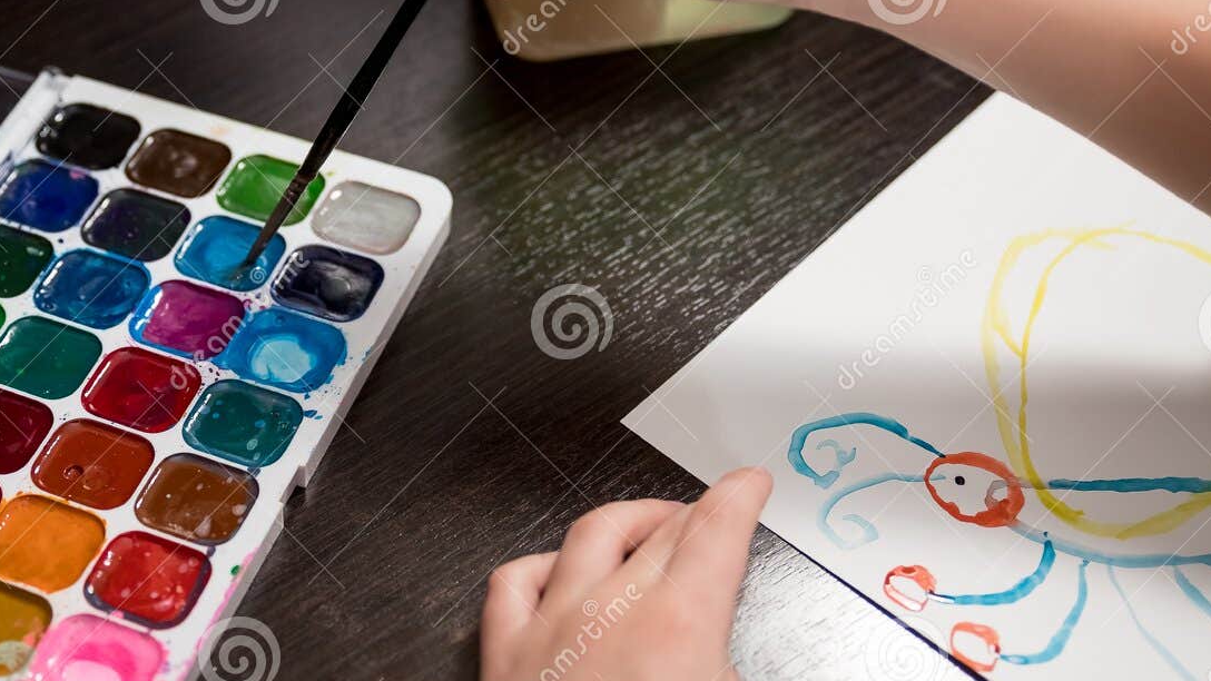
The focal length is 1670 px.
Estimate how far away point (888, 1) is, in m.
0.41
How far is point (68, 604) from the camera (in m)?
0.36
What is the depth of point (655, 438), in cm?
39.1
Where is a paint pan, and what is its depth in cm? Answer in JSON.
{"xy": [29, 475], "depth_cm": 37.6}
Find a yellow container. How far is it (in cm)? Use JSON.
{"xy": [608, 5], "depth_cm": 43.5}
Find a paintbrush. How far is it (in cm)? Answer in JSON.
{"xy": [357, 96], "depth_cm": 39.7}
